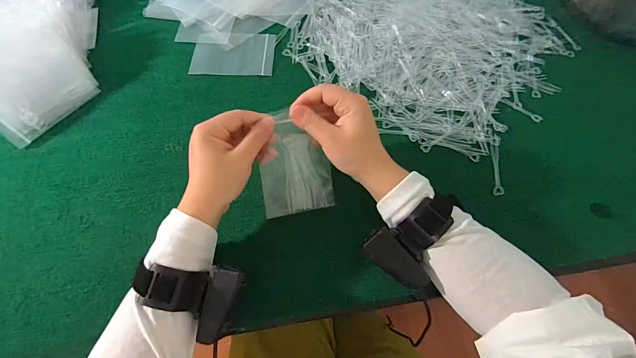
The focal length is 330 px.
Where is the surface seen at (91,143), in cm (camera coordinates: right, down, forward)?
(-29.1, -4.5, 41.8)

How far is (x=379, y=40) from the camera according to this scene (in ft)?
1.536

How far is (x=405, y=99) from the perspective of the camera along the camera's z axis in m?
0.444

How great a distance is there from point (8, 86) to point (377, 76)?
18.75 inches

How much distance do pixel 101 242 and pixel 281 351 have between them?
0.277m

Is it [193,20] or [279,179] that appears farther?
[193,20]

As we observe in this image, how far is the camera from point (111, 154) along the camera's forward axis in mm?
413

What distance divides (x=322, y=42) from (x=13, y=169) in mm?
434

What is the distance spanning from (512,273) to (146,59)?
1.753 feet

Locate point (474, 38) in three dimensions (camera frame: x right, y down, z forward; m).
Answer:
(0.233, -0.209, 0.485)

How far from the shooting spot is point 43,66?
42.8cm

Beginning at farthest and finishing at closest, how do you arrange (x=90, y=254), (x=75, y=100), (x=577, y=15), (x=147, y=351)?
(x=577, y=15), (x=75, y=100), (x=90, y=254), (x=147, y=351)

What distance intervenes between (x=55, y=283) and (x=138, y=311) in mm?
141

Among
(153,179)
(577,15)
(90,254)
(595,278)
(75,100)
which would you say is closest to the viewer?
(90,254)

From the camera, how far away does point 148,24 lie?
50.8 centimetres

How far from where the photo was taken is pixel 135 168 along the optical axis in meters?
0.405

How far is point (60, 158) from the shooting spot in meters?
0.407

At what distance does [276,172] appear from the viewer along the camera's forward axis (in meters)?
0.355

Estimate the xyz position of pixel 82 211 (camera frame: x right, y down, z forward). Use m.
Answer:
(-0.274, 0.038, 0.378)

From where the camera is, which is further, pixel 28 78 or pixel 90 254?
pixel 28 78

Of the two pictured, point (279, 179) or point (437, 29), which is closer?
point (279, 179)

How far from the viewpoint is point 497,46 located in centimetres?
48.5

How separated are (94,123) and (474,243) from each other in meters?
0.482
